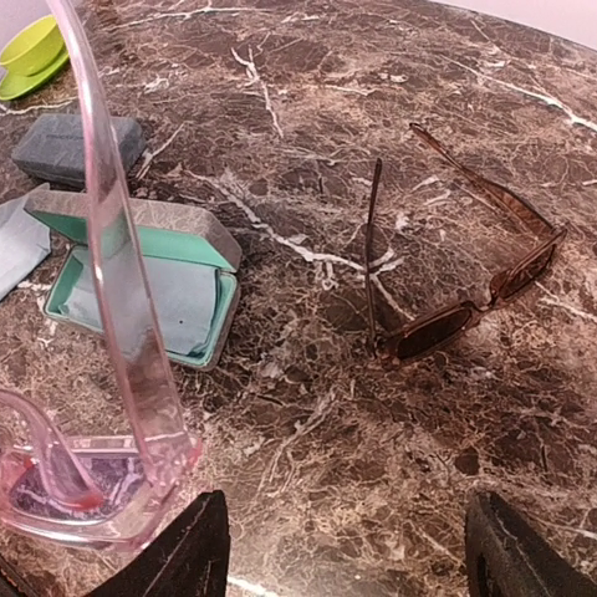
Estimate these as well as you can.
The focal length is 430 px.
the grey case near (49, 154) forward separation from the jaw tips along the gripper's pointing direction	29.1 cm
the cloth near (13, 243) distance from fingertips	41.5 cm
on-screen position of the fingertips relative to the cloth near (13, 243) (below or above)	below
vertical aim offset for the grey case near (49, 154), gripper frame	up by 7.2 cm
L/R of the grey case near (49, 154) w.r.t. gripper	left
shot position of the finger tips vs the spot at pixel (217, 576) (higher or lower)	higher
